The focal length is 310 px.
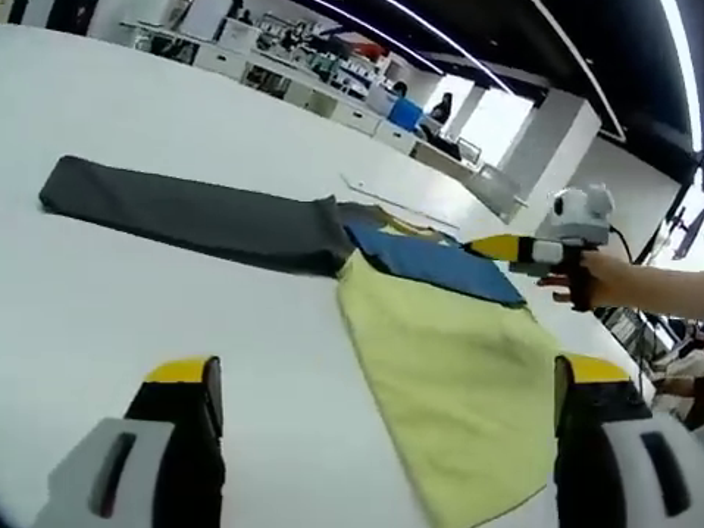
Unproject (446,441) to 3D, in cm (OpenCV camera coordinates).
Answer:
(6.2, 12.8, 18.7)

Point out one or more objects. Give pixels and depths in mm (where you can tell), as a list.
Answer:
- shirt (451, 353): 275 mm
- wide white table (77, 296)
- white bench (74, 227)

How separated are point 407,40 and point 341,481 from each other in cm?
725.5

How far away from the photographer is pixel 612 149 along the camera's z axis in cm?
361.3

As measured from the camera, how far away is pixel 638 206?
319.6 cm

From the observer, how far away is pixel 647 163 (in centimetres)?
305.8

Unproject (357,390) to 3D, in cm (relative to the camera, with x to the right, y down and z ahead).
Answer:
(0.2, 8.7, 20.0)

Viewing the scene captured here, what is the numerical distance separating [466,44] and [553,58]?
1861 mm

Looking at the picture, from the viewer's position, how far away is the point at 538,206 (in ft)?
13.151

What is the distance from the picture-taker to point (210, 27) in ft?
4.992

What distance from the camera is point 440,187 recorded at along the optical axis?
95.0 cm

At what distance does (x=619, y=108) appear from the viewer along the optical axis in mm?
2686

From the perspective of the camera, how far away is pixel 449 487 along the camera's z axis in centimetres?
15.5

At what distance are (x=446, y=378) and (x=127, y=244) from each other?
0.275m

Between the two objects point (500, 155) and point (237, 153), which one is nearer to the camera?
point (237, 153)

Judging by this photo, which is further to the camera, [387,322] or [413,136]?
[413,136]

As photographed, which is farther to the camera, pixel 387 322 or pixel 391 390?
pixel 387 322

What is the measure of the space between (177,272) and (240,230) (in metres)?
0.086
